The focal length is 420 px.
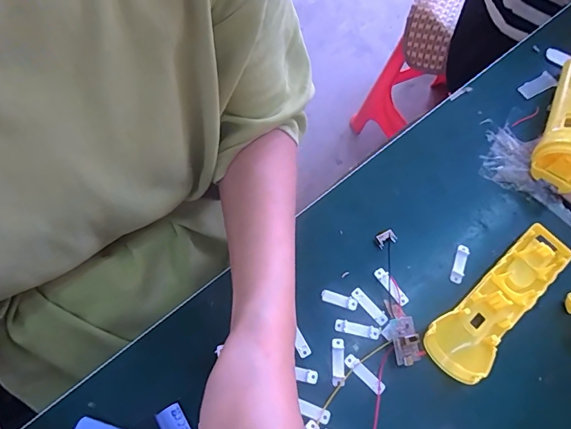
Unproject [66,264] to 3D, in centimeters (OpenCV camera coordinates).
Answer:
(-16.7, 3.8, 32.3)

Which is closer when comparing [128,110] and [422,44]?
[128,110]

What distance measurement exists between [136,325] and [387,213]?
0.865 feet

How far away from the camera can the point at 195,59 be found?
0.270 meters

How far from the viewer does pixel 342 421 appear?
1.067 feet

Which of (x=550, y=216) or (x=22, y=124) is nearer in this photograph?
(x=22, y=124)

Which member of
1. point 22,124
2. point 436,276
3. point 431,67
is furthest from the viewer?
point 431,67

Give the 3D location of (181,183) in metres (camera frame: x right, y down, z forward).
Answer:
(-0.085, -0.026, 0.346)

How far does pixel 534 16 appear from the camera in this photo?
70.6 cm

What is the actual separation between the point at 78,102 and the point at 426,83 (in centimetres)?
138.1

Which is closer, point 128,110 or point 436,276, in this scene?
point 128,110

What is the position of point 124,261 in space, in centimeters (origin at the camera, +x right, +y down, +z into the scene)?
(-14.6, 4.3, 38.3)

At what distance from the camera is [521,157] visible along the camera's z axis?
1.417 feet

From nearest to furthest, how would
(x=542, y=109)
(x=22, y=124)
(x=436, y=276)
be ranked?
(x=22, y=124) → (x=436, y=276) → (x=542, y=109)

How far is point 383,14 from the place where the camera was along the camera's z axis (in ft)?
5.137

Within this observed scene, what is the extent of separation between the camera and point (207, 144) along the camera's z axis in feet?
1.098

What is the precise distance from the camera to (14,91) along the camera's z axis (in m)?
0.206

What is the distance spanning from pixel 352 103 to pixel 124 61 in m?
1.375

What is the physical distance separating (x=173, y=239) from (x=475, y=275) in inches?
11.27

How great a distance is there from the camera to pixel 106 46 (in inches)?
8.90

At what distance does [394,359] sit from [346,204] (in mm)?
147

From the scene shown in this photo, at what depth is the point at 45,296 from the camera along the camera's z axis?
369mm

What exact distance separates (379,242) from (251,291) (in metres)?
0.167
